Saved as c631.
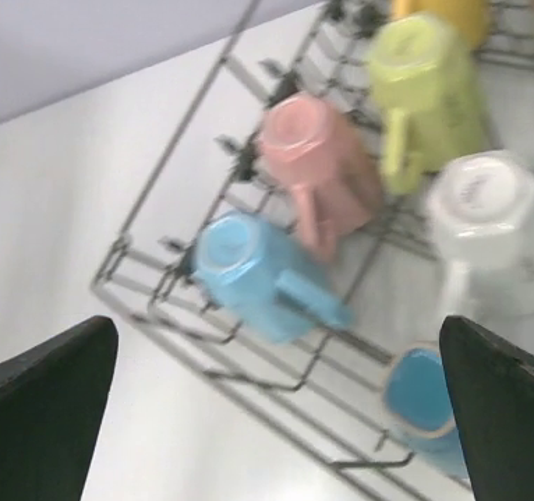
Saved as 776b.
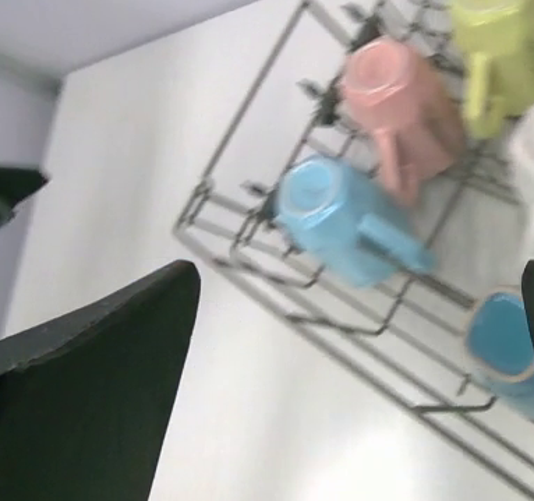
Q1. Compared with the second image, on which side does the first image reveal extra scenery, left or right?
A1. Right

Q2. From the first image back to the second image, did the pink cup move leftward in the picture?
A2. No

